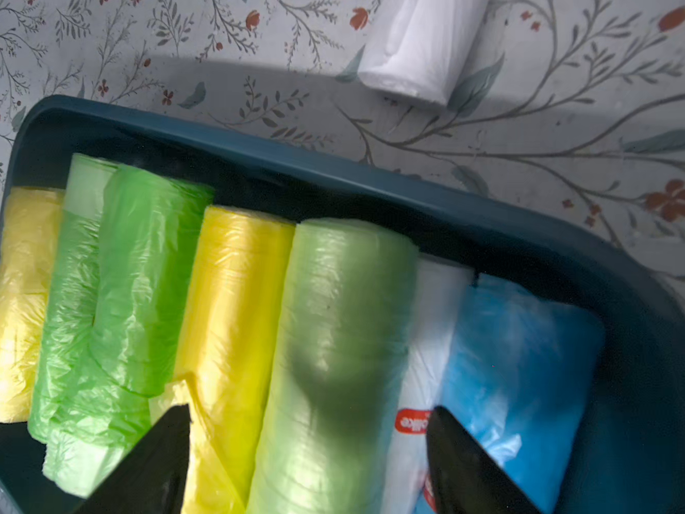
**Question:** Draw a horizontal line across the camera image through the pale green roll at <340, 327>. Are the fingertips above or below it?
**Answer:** Below

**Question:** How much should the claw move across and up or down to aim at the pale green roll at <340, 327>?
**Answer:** Right: 0.9 centimeters / up: 1.2 centimeters

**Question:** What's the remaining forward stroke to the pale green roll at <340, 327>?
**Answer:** About 2.4 centimeters

